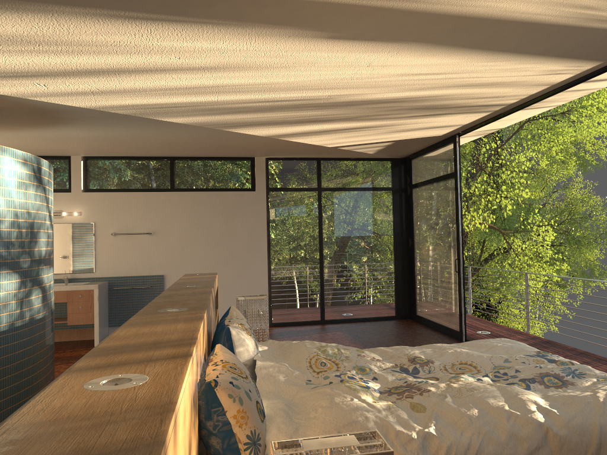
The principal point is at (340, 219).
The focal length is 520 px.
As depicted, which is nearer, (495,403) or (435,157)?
(495,403)

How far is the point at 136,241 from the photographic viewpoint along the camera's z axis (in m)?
7.18

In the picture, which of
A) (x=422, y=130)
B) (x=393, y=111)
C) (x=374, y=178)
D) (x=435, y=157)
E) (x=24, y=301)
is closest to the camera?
(x=24, y=301)

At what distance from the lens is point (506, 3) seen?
214 centimetres

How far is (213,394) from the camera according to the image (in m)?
1.70

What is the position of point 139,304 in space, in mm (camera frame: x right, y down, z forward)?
(-2742, 1161, 7138)

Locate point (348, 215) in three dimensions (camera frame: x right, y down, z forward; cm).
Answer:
(13, -7, 793)

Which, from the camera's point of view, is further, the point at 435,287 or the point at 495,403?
the point at 435,287

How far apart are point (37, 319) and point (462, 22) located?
7.92 ft

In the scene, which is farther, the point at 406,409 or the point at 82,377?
the point at 406,409

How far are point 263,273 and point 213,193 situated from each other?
1339 mm

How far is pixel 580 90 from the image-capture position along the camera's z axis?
189 inches

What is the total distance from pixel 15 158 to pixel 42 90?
0.38 m

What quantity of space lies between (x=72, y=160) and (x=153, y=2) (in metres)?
6.25

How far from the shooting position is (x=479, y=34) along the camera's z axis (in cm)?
250

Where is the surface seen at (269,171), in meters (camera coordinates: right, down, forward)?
(-1.04, -0.71, 7.70)

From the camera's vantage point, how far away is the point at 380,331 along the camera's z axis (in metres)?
7.08

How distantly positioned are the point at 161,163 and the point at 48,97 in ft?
17.2

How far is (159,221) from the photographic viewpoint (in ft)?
23.8

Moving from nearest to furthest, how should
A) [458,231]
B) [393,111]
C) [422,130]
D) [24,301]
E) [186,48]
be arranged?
[186,48] → [24,301] → [393,111] → [422,130] → [458,231]

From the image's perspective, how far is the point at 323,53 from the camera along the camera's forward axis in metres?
2.36

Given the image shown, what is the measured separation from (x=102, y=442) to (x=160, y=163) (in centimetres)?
695

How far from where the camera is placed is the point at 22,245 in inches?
94.4
